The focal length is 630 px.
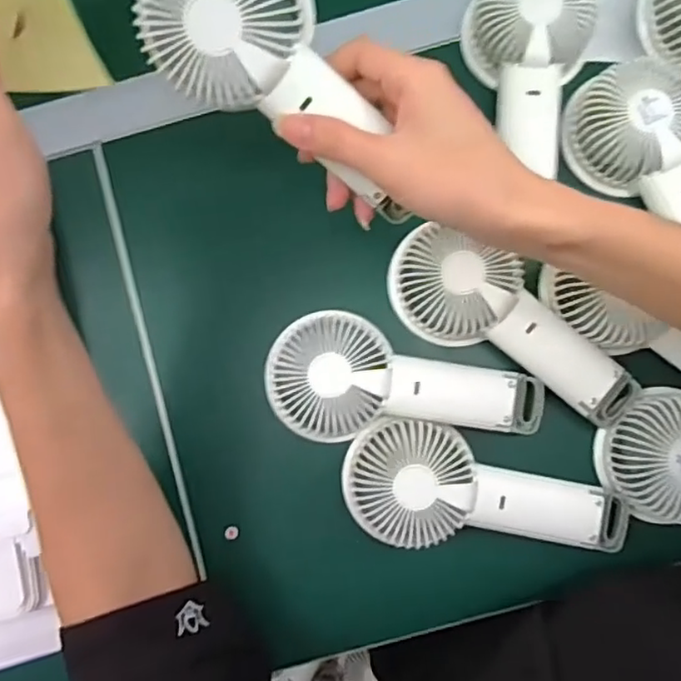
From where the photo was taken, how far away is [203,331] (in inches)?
18.42

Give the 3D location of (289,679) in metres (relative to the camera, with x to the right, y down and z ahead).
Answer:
(-0.068, 0.451, 0.830)

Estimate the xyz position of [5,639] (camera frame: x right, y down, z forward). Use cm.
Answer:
(-24.6, 22.0, 45.9)

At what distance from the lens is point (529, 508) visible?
1.319 ft

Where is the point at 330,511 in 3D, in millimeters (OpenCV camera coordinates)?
(-7, 122, 447)

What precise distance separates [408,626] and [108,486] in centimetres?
22.2

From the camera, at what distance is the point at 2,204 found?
27.0 centimetres

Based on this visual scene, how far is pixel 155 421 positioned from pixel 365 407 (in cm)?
15.5

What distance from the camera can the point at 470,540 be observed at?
431 mm

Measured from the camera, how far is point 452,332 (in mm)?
418

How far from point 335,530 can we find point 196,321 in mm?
183

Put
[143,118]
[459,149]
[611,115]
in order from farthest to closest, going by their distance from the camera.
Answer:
1. [143,118]
2. [611,115]
3. [459,149]

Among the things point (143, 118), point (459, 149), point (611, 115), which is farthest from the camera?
point (143, 118)

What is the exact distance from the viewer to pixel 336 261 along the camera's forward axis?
1.615 feet

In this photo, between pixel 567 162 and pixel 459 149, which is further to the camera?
pixel 567 162

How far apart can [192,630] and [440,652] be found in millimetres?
155

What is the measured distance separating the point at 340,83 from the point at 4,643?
45.2 centimetres

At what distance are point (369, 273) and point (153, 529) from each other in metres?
0.246

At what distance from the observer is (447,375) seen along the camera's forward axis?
16.34 inches

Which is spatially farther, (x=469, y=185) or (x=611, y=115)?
(x=611, y=115)

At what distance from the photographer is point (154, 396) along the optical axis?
45.0 cm

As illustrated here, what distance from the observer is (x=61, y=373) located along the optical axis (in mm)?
312
